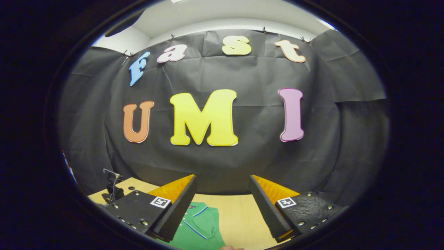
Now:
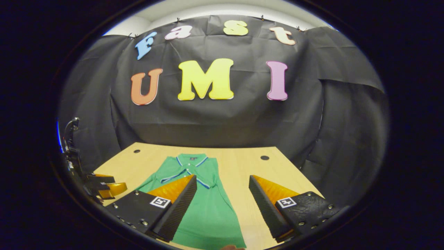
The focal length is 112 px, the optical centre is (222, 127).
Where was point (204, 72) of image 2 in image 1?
[200, 109]
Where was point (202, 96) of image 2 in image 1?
[198, 142]
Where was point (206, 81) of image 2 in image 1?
[203, 122]
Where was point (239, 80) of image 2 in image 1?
[245, 119]
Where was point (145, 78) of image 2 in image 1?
[137, 112]
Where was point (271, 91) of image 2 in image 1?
[285, 130]
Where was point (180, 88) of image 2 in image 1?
[173, 130]
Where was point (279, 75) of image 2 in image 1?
[293, 107]
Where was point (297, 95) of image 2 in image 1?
[313, 128]
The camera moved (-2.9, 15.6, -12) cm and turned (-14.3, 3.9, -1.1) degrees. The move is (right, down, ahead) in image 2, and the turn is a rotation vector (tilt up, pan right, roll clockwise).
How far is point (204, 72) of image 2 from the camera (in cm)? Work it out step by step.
Same point in image 1: (200, 109)
Lens distortion: too large to triangulate
Depth by eye ≈ 63.1 cm
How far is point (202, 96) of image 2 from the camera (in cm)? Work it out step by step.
Same point in image 1: (198, 142)
Lens distortion: too large to triangulate
Depth by eye ≈ 65.5 cm
